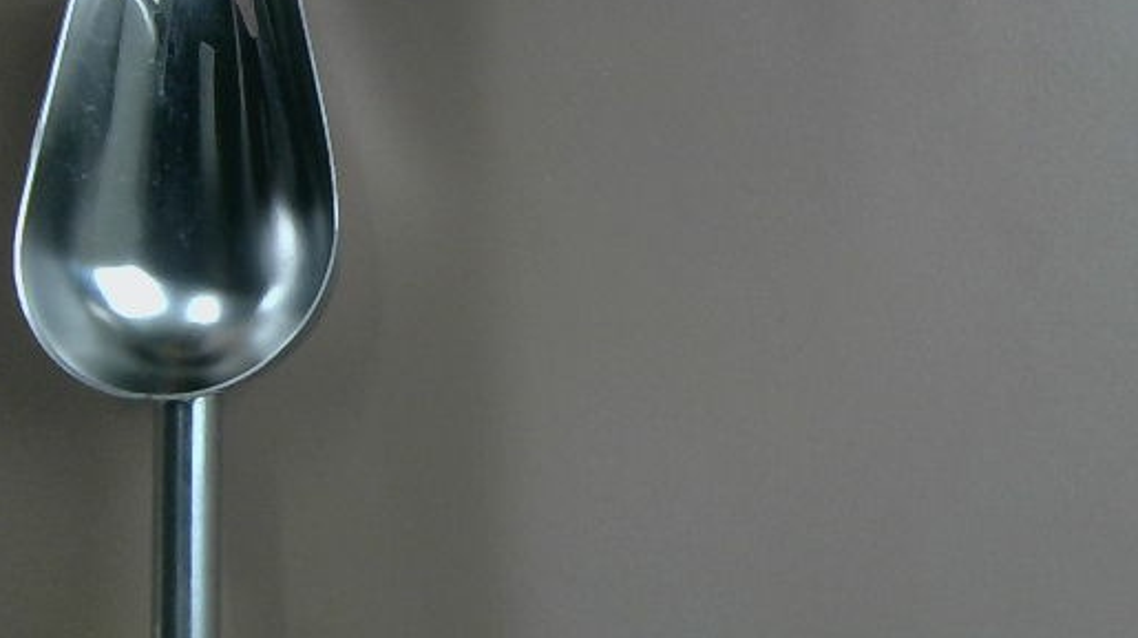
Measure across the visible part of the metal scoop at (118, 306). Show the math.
Actual size ≈ 8.2 cm
Edges: (17, 284), (291, 345)
Size in pixels = √((291 - 17)² + (345 - 284)²) = 281 px
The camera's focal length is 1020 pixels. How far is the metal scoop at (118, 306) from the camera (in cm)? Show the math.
Distance from the camera = focal length · actual size / size in pixels = 1020 · 8.2 / 281 = 29.8 cm
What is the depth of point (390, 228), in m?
0.346
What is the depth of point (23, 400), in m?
0.349
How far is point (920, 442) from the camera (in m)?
0.345
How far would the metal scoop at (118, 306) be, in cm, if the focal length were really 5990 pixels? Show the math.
Distance from the camera = focal length · actual size / size in pixels = 5990 · 8.2 / 281 = 174.8 cm
